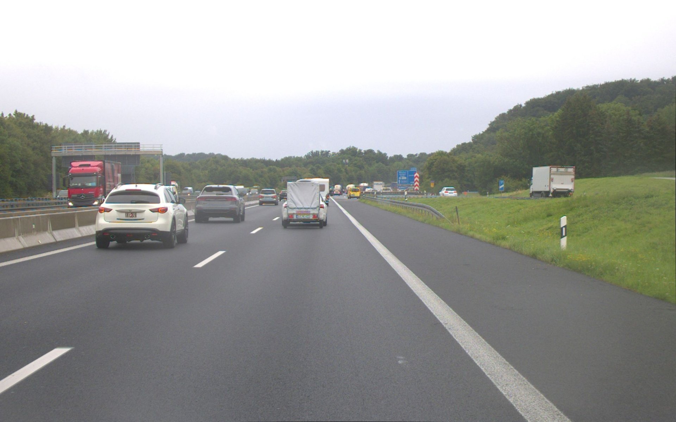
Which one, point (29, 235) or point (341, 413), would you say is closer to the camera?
point (341, 413)

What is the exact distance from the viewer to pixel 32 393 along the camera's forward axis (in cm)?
886

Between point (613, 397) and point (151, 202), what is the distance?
2141cm

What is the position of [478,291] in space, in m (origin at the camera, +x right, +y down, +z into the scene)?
(2.13, 1.26, 17.97)

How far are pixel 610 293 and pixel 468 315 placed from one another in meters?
4.09

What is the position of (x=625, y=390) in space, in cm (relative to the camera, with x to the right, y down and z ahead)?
(224, 141, 932)

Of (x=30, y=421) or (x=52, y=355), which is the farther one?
(x=52, y=355)

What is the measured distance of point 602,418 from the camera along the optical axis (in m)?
8.17

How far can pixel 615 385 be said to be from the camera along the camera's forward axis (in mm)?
9492

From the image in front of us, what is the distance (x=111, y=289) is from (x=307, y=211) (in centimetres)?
2742

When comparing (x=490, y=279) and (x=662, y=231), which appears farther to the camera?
(x=662, y=231)

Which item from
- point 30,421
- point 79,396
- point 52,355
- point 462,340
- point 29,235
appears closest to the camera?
point 30,421

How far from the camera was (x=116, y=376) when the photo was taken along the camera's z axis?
982cm

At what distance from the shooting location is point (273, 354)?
1117cm

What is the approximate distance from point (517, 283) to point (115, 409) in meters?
12.1

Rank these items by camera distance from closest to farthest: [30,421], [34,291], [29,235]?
[30,421] < [34,291] < [29,235]

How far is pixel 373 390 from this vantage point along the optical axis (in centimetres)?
924

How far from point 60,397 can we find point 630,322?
7.47 m

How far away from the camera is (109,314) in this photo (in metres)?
14.6

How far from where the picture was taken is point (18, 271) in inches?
856

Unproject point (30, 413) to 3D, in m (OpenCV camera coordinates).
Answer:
(-2.05, 1.38, 8.11)

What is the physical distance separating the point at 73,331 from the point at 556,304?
6600 millimetres

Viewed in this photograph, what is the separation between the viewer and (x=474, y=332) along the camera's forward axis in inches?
512
